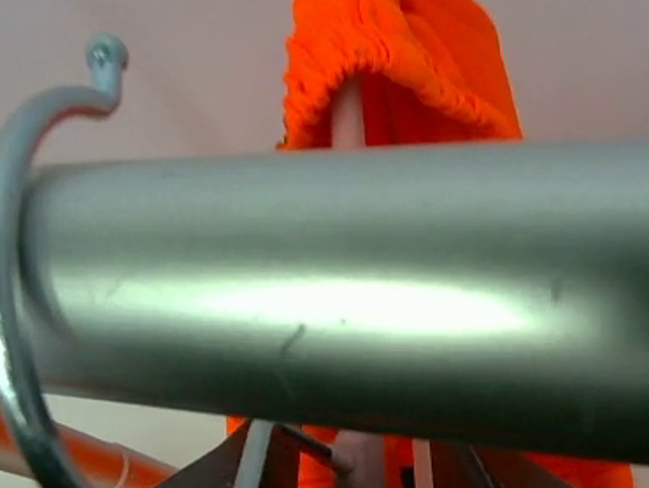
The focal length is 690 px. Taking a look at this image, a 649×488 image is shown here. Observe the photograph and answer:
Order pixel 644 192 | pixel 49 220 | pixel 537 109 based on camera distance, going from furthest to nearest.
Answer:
pixel 537 109, pixel 49 220, pixel 644 192

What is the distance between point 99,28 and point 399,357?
345 mm

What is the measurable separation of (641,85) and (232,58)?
23.4 cm

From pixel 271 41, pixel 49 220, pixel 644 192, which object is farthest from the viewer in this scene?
pixel 271 41

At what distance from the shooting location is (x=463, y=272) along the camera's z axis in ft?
0.215

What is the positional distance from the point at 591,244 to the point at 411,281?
0.017 m

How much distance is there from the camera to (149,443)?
621 millimetres

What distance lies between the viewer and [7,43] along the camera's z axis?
0.374 m

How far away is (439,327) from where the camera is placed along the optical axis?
65mm

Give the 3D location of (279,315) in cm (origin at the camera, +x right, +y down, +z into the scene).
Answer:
(-0.4, 0.7, 7.0)

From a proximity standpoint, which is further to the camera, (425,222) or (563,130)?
(563,130)

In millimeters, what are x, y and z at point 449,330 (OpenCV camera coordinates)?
(12, 8, 65)

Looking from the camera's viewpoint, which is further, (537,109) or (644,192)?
(537,109)

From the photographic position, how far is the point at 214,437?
0.600 meters

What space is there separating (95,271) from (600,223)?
0.054m

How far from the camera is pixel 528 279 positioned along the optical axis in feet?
0.208

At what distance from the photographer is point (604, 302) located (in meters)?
0.061

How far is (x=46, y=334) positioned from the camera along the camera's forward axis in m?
0.079

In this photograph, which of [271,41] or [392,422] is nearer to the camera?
[392,422]

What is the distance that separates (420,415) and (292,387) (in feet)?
0.045

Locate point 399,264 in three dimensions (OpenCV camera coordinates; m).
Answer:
(0.007, 0.002, 0.067)

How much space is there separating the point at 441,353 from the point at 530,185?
1.9 cm

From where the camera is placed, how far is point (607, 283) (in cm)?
6.1
